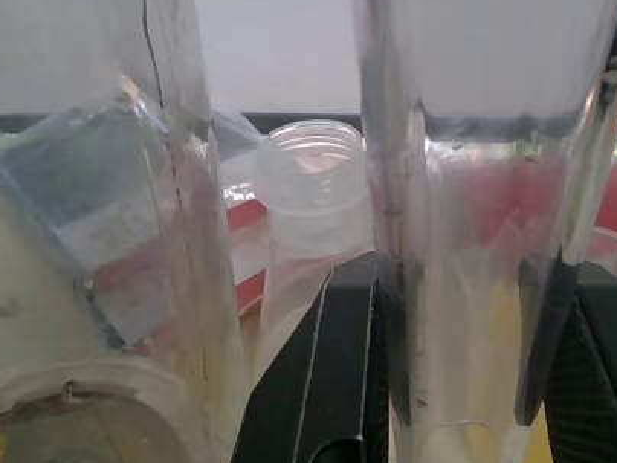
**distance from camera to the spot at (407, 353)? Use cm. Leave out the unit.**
7.1

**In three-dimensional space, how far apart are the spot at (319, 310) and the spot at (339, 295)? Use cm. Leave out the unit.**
0.3

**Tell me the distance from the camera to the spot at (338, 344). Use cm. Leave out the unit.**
6.7

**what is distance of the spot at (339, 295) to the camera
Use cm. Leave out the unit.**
6.5

